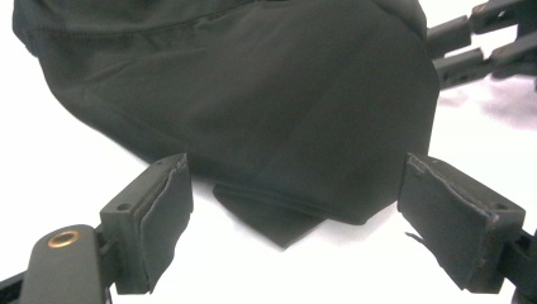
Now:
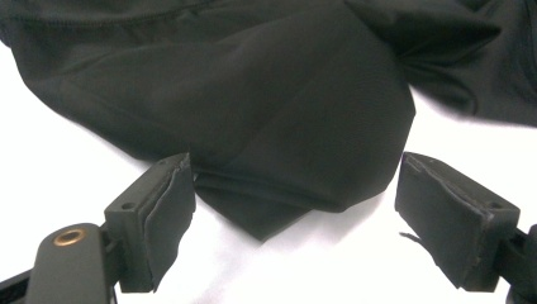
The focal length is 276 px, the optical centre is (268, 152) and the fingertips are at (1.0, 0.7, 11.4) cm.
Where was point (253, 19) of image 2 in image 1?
[270, 23]
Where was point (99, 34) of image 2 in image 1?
[120, 44]
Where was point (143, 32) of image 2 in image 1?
[164, 39]
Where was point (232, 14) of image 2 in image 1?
[248, 22]
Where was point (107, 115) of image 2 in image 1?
[127, 128]
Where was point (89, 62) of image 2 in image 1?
[110, 72]
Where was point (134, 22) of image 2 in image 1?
[154, 31]
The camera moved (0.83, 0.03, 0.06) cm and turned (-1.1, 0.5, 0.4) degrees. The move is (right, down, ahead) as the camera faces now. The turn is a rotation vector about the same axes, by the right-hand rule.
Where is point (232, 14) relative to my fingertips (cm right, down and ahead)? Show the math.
Match in image 1: (248, 22)
Lens distortion: small, but there's too little parallax to triangulate reliably
Estimated depth: about 20.3 cm
Right of the camera = (x - centre x) * depth / focal length = (232 - 268) * 20.3 / 276 = -2.6 cm
Down from the camera = (y - centre y) * depth / focal length = (14 - 152) * 20.3 / 276 = -10.2 cm
From the fingertips = (right, down, depth) - fingertips = (-2.6, -10.2, 20.3) - (1.0, 0.7, 11.4) = (-3.6, -10.9, 8.9) cm
If I closed now, would that point be between the fingertips? no
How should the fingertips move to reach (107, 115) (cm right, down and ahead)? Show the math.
Match in image 1: (127, 128)
Lens distortion: small, but there's too little parallax to triangulate reliably
Estimated depth: about 13.2 cm
Right of the camera = (x - centre x) * depth / focal length = (107 - 268) * 13.2 / 276 = -7.7 cm
Down from the camera = (y - centre y) * depth / focal length = (115 - 152) * 13.2 / 276 = -1.8 cm
From the fingertips = (right, down, depth) - fingertips = (-7.7, -1.8, 13.2) - (1.0, 0.7, 11.4) = (-8.7, -2.5, 1.8) cm
If I closed now, would that point be between the fingertips? no
